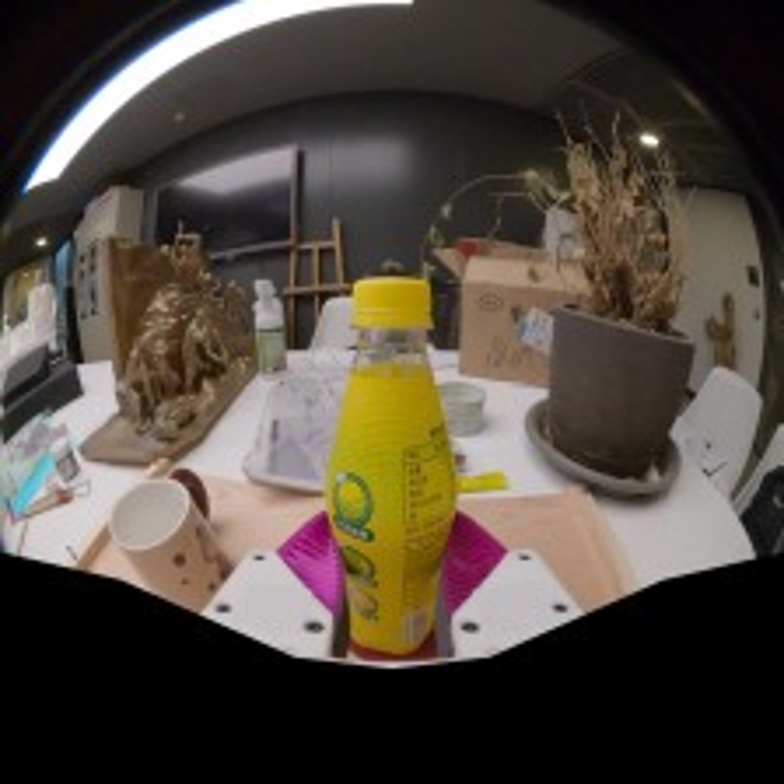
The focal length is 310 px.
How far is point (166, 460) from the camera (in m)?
0.340
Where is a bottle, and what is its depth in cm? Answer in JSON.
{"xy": [390, 488], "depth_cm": 9.9}
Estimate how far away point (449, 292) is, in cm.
192.9
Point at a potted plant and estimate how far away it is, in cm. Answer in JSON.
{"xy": [617, 362], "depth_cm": 26.1}
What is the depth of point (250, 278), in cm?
219.2
